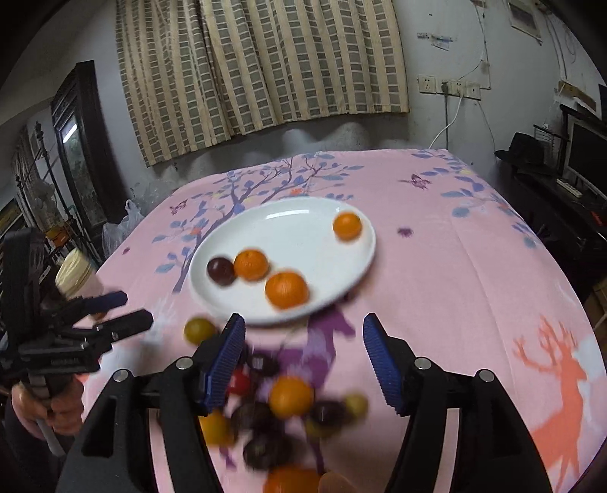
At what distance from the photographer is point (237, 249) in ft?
1.193

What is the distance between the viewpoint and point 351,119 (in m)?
0.930

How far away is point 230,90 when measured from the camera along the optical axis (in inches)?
29.51

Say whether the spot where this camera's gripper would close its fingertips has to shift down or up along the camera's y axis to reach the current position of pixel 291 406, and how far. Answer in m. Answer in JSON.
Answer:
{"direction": "down", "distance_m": 0.075}

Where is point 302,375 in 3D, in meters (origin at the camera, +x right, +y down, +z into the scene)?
(-0.002, 0.108, 0.197)

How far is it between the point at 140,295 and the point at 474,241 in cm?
53.4

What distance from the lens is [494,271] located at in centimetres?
21.8

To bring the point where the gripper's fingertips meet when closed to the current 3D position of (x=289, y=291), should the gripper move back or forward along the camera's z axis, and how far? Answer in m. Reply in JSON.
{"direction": "forward", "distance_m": 0.102}

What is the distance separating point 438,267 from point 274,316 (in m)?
0.201

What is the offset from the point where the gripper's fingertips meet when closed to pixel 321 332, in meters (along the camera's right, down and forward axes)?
(0.016, 0.038, 0.098)

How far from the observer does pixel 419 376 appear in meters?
0.066

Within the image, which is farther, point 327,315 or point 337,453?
point 327,315

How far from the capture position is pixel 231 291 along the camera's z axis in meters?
0.292

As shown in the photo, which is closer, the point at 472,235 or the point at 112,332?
the point at 112,332

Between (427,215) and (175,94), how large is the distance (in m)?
1.298

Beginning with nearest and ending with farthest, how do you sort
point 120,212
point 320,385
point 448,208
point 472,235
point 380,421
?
point 380,421
point 320,385
point 472,235
point 448,208
point 120,212

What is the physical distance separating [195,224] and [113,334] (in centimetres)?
39.4

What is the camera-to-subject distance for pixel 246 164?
113.7 cm

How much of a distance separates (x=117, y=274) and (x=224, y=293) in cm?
32.7

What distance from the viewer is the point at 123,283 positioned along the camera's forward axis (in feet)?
1.196

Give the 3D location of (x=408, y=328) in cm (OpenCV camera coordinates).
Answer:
(10.1, 6.9, 20.6)

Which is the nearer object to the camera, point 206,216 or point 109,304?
point 109,304

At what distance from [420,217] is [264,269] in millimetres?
252

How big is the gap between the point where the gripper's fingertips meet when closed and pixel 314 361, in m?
0.098

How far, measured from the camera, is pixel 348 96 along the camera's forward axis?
0.751m

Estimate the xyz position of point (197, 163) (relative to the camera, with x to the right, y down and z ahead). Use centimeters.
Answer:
(-61.1, -54.1, 115.1)

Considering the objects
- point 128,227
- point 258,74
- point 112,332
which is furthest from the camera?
point 128,227
